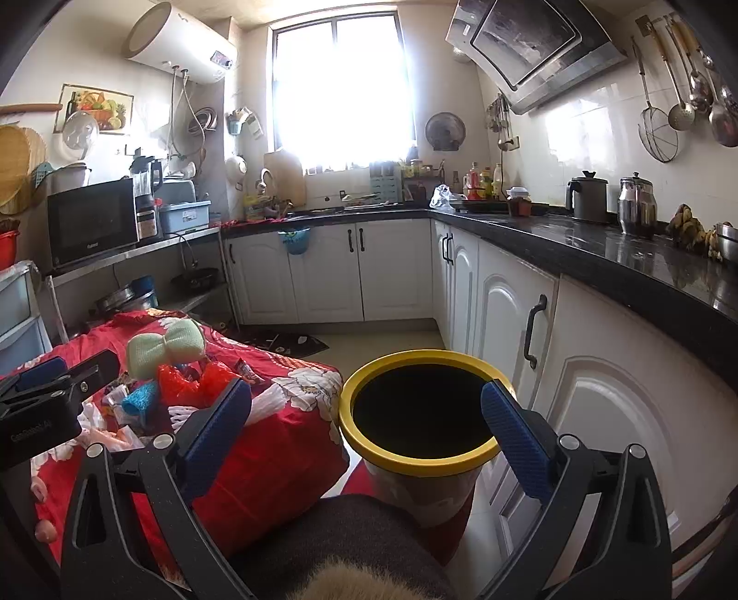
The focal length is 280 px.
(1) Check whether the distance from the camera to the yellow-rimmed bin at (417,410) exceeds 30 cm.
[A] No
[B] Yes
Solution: [B]
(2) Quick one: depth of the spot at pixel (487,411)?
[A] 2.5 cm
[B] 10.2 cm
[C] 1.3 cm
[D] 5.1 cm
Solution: [B]
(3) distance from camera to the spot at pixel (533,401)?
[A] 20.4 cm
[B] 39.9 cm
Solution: [B]
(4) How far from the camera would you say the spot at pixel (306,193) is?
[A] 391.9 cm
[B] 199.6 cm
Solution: [B]
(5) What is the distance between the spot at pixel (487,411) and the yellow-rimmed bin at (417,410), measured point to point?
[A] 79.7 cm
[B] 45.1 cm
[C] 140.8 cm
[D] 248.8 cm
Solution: [B]
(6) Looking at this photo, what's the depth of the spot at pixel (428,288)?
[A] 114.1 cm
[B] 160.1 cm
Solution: [B]
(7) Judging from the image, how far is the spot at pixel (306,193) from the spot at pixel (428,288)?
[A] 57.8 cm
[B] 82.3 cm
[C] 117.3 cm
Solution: [C]
